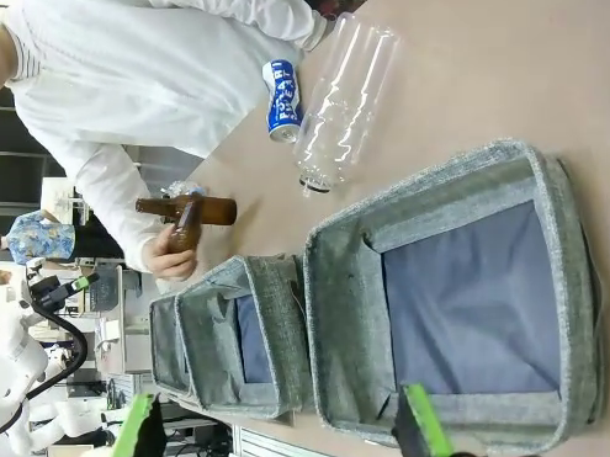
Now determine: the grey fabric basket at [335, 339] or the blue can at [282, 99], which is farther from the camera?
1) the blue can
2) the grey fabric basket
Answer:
1
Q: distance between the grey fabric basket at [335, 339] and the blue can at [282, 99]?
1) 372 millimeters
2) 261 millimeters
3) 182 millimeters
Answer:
1
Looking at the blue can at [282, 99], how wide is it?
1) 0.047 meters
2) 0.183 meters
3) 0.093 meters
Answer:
1
